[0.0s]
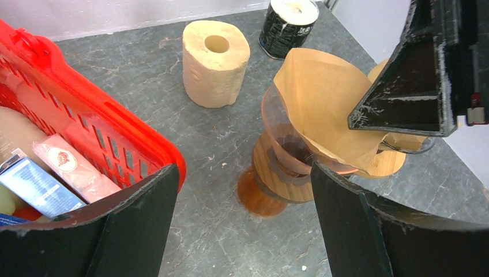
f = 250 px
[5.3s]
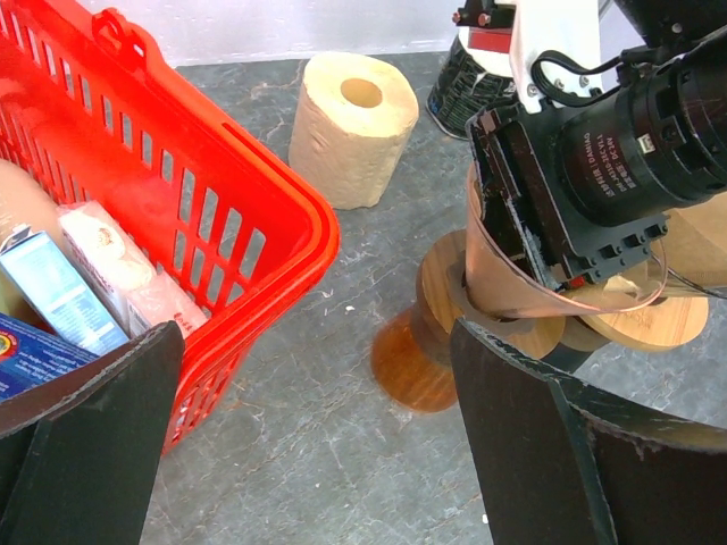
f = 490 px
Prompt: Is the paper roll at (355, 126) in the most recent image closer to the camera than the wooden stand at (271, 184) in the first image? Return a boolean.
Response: False

